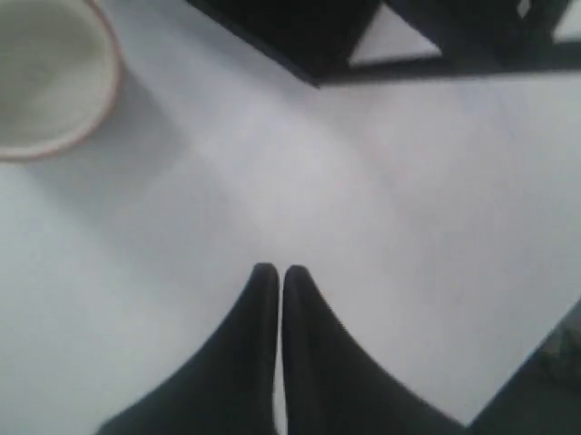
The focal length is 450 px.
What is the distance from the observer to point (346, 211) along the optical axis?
1.196ft

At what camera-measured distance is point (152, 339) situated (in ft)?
1.049

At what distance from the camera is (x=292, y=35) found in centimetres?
32.4

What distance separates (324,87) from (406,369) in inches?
10.24

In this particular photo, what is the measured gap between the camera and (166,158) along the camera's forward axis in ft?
1.014

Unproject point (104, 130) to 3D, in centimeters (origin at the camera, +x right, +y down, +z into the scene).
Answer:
(-12.0, -4.7, 29.4)

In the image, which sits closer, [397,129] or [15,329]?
[15,329]

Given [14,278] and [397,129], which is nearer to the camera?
[14,278]

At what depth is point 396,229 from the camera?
384 millimetres

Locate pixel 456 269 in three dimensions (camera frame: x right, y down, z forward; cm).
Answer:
(15.3, 6.2, 41.3)

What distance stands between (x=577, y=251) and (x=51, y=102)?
1.635 feet

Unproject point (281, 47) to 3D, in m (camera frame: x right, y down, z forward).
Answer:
(-0.005, -0.111, 0.322)

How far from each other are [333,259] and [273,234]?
0.058 metres

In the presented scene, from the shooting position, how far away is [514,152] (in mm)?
420

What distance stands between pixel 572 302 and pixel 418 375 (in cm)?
19.8

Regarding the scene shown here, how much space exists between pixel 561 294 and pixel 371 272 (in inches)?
9.15

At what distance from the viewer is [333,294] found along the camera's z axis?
37.2 cm

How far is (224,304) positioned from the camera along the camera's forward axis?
33.7 cm

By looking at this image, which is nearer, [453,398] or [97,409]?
[97,409]

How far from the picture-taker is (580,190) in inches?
18.03

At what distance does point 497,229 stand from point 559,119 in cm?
12.4
